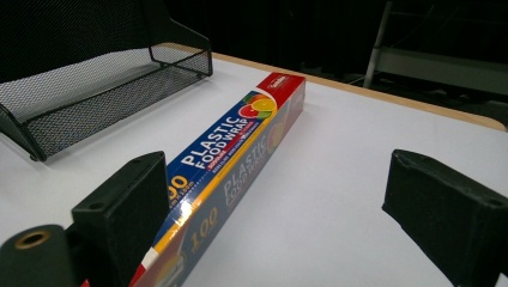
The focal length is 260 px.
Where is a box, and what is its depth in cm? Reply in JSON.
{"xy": [213, 170], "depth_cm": 21.7}
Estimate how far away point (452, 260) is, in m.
0.069
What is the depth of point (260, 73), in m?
0.526
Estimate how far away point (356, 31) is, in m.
1.897
